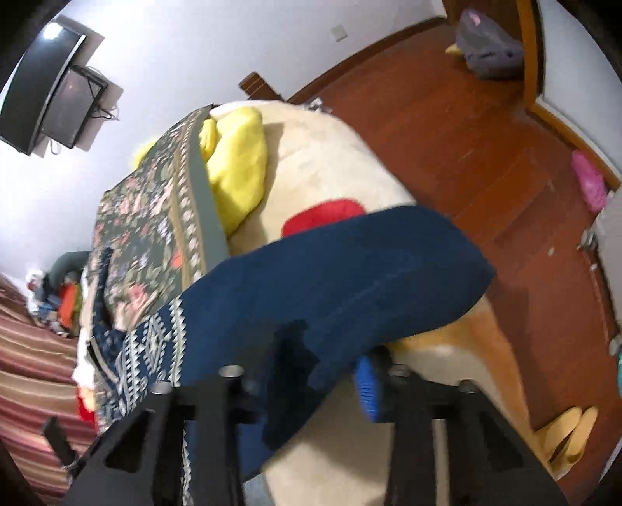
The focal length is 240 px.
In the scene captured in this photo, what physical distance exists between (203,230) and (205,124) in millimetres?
183

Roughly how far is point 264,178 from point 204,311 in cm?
16.2

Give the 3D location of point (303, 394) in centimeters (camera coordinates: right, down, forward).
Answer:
(-0.5, 6.1, 9.9)

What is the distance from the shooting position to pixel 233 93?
1.012 m

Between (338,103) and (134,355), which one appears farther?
(338,103)

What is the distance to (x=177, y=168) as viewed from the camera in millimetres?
266

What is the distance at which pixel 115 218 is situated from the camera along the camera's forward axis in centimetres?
48.2

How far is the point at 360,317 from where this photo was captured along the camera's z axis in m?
0.103

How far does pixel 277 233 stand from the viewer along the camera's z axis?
0.219m

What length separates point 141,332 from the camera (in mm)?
156

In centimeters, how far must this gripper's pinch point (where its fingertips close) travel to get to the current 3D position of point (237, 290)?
5.3

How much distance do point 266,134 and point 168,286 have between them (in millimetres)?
223

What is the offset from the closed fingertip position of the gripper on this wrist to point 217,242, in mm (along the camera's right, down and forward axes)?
(-79, -52, 53)

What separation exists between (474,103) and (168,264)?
1.118 metres

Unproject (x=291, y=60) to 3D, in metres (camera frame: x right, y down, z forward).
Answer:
(-0.122, -1.110, 0.969)

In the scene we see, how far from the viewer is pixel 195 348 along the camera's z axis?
13.1cm

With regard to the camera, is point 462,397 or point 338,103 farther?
point 338,103

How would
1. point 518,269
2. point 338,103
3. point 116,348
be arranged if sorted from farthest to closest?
1. point 338,103
2. point 518,269
3. point 116,348

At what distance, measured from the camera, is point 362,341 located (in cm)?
9.5

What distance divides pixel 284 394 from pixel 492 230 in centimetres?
71.1

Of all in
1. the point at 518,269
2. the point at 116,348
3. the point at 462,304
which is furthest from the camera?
the point at 518,269

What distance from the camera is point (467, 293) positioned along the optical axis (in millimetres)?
96

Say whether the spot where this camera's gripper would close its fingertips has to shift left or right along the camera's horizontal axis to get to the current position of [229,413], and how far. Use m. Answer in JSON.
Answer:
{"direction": "left", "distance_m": 0.026}

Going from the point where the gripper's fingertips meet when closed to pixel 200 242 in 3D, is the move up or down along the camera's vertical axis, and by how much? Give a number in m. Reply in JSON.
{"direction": "up", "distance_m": 0.054}

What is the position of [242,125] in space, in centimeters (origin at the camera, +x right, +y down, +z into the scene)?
(-8.4, -16.1, 24.0)

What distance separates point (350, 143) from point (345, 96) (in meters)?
1.045

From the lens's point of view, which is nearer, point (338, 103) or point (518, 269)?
point (518, 269)
